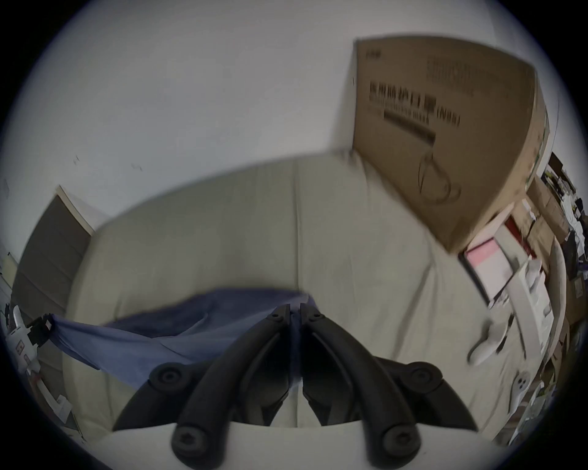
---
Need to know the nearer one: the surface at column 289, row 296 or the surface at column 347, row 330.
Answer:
The surface at column 347, row 330.
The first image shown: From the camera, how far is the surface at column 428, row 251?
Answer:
30.8 cm.
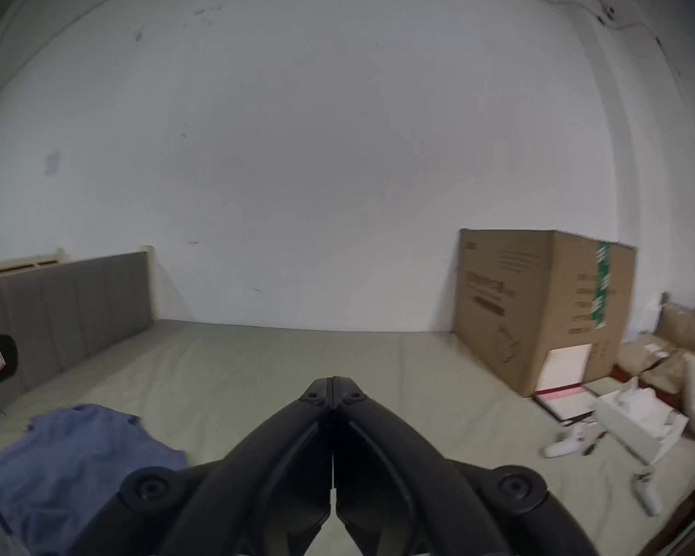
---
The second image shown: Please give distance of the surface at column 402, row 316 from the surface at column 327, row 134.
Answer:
88.2 cm.
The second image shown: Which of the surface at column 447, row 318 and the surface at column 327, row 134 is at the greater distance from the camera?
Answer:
The surface at column 447, row 318.
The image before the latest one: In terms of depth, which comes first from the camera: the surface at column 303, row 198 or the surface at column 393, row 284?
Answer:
The surface at column 393, row 284.
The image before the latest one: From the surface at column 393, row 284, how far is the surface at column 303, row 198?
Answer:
28.8 cm.
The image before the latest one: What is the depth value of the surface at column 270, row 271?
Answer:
31.4 cm.
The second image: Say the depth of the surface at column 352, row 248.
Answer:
112.3 cm.
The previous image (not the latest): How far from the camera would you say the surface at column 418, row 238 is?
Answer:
33.1 cm.
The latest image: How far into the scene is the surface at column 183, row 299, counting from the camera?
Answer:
111.7 cm.
